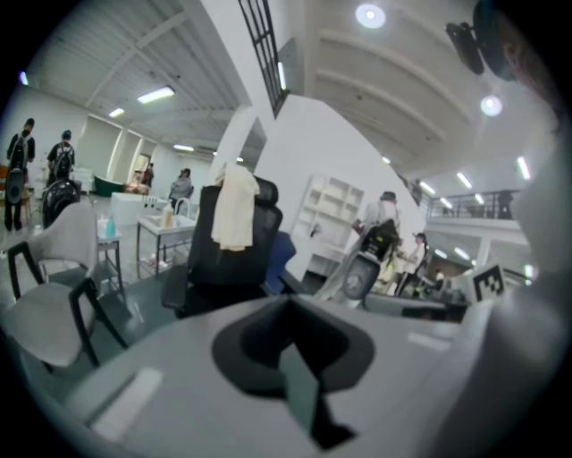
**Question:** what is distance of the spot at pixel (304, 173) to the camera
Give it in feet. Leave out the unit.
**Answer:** 8.0

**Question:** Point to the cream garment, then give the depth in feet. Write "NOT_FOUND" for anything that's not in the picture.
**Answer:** (235, 207), 2.2 ft

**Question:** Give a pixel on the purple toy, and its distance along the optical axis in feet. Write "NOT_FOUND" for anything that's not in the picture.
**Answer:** NOT_FOUND

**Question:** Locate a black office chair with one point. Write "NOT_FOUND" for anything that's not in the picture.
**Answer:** (223, 267)

